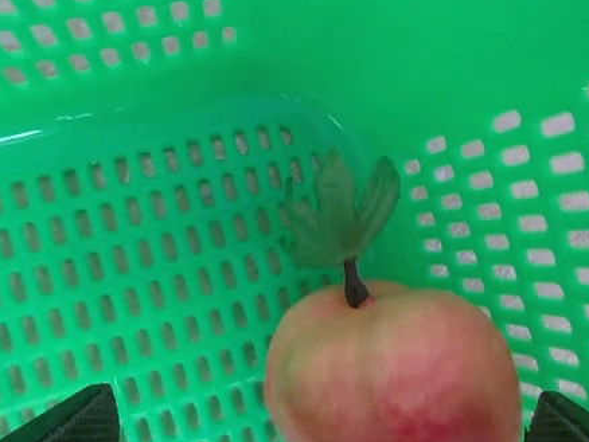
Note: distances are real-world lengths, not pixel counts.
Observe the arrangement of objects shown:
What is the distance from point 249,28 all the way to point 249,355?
8.6 centimetres

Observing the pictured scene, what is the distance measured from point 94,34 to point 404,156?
0.256 ft

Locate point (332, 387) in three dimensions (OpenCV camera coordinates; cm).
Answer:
(0.8, 3.3, 10.5)

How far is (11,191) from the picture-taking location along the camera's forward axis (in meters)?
0.140

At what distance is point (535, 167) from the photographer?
0.101 m

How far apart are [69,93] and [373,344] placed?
0.092 meters

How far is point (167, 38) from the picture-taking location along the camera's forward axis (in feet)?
0.396

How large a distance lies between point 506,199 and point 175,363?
96mm

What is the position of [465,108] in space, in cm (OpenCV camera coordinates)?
(3.6, -2.4, 11.1)

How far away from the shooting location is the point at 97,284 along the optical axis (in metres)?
0.143

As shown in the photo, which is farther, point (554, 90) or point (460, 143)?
point (460, 143)

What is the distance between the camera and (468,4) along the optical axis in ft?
0.301

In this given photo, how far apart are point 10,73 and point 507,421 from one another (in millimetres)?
130

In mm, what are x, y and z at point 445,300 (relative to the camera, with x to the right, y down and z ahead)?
(33, 17, 113)

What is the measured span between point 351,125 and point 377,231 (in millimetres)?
38

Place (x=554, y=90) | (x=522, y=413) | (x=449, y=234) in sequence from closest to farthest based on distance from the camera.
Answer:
(x=554, y=90)
(x=522, y=413)
(x=449, y=234)

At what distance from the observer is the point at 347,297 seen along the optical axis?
121 mm

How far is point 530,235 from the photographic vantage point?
107 millimetres

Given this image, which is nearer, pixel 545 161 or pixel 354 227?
pixel 545 161

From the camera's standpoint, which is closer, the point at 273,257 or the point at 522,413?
the point at 522,413

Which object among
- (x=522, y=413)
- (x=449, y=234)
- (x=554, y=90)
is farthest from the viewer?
(x=449, y=234)

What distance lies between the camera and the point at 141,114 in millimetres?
141

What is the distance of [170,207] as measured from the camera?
0.146 metres
